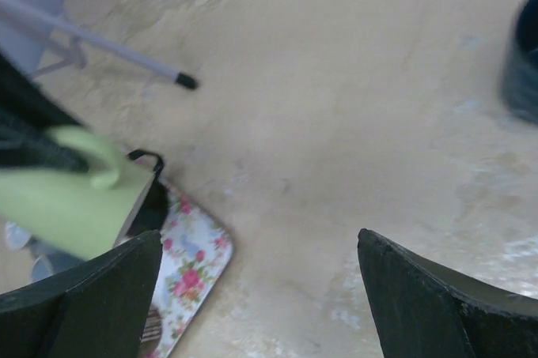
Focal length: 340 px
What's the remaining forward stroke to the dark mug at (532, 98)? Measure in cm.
The dark mug at (532, 98): 14.7 centimeters.
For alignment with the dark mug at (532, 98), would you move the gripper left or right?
Right for the dark mug at (532, 98).
